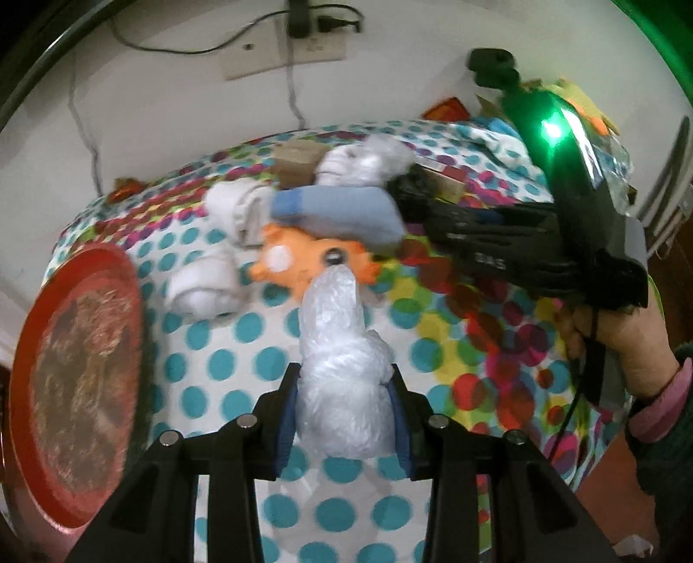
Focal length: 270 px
does the blue cloth at pixel [342, 212] exceed 0.4 metres in distance from the camera no
How far apart are the surface at [159, 166] and the blue cloth at pixel [342, 212] in real space, point to point (m)? 0.372 metres
Depth estimate for the surface at [173, 350], please. Use m. 0.182 metres
distance camera the surface at [431, 316]
Use m. 0.186 metres
Is the surface at [334, 179] in excess of 0.1 metres from the lens? yes
How far is the surface at [328, 345] from me, looking through this camera (m)? 0.111 metres
how far the surface at [208, 140] from the surface at [173, 350]
Use m. 0.325 metres
Range to the surface at [159, 166] (m)? 0.322 metres
